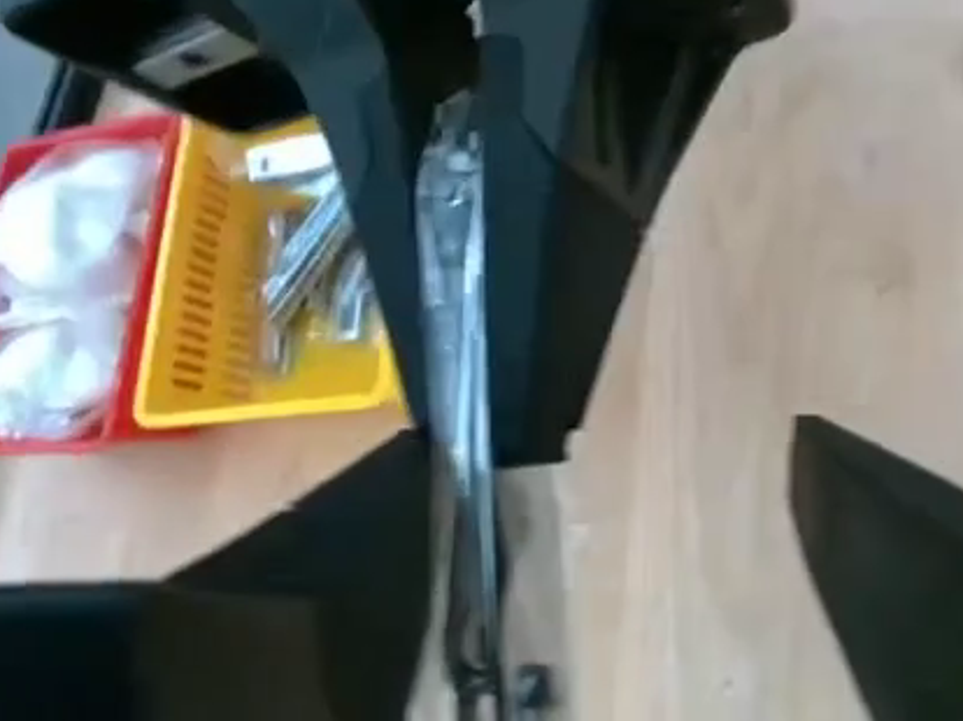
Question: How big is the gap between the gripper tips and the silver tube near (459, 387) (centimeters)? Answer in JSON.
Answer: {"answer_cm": 3.1}

